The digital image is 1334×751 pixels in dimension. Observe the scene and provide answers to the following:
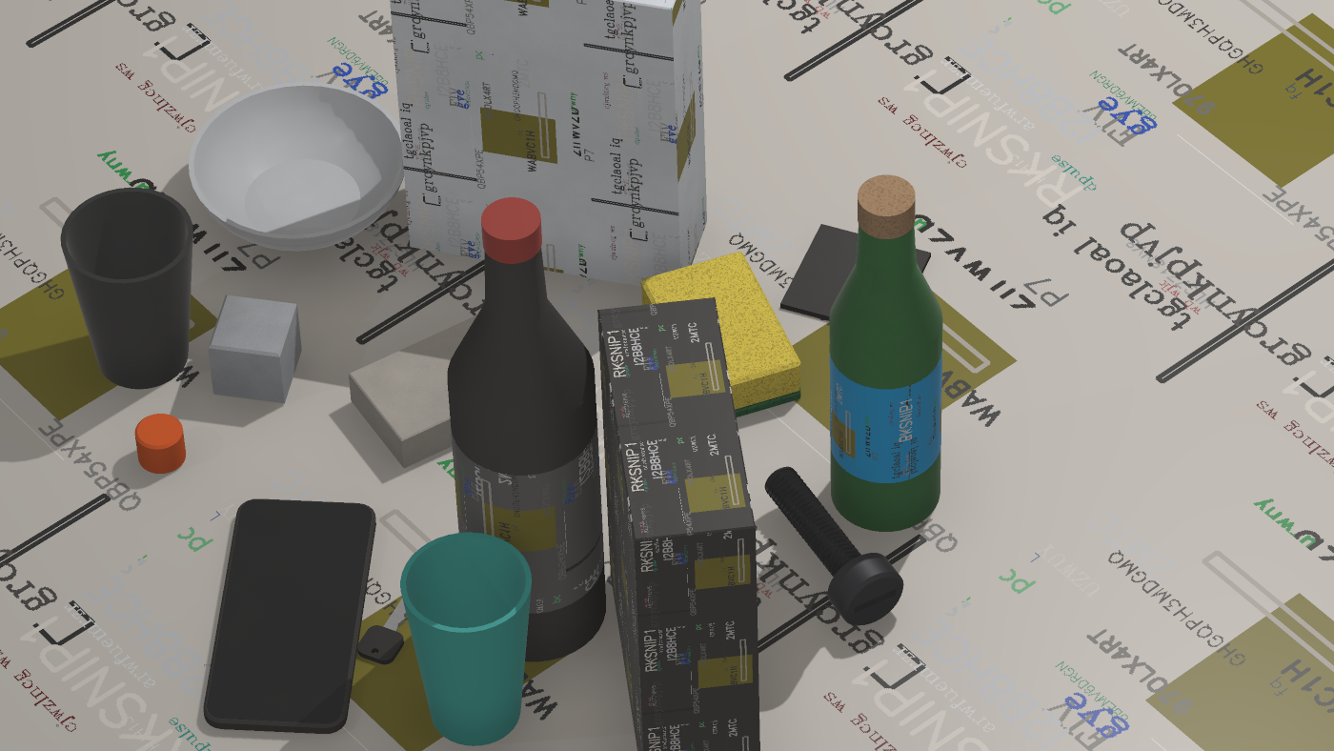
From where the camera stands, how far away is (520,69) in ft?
10.685

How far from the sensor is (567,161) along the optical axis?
3.301 m

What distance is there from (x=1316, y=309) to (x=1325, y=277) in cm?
2.5

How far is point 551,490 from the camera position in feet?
10.107

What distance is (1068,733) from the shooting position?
10.291 feet

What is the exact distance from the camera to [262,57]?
3.495 metres

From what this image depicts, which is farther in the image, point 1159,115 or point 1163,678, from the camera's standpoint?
point 1159,115

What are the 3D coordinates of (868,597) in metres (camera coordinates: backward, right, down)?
(-3.171, 0.107, 0.118)

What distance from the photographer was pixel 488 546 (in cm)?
310.2

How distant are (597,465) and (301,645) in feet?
0.651

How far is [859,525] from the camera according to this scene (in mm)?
3237

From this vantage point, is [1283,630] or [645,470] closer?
[645,470]

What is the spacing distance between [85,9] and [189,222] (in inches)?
11.82

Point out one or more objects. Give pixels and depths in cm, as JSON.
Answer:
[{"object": "phone", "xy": [291, 617], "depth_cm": 319.3}, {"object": "bottle", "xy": [530, 436], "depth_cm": 304.6}]

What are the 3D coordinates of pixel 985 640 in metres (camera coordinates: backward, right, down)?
(-3.181, 0.170, 0.142)

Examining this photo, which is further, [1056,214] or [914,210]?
[1056,214]

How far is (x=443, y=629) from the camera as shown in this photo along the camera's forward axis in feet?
10.033

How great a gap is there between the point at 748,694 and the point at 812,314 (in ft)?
1.152
